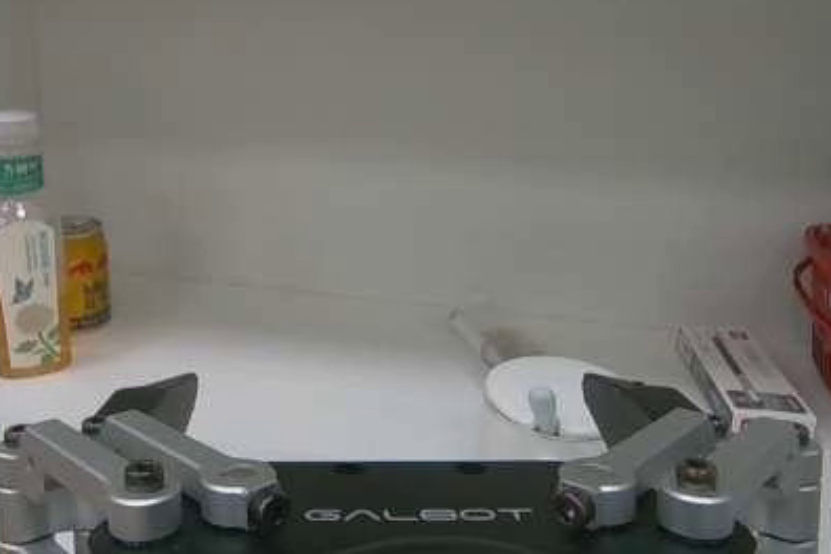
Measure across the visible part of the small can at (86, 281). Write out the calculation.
Actual size ≈ 9.6 cm
Opposite edges: (83, 216), (89, 325)
Apparent size = √((89 − 83)² + (325 − 216)²) = 109 px
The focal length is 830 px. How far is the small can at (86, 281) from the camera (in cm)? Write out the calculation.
Depth = focal length × actual size ÷ apparent size = 830 × 9.6 ÷ 109 = 73.1 cm
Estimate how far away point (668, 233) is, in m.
0.737
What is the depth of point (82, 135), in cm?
82.4
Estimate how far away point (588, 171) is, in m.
0.736
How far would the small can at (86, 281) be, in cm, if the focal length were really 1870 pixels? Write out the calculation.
Depth = focal length × actual size ÷ apparent size = 1870 × 9.6 ÷ 109 = 164.7 cm
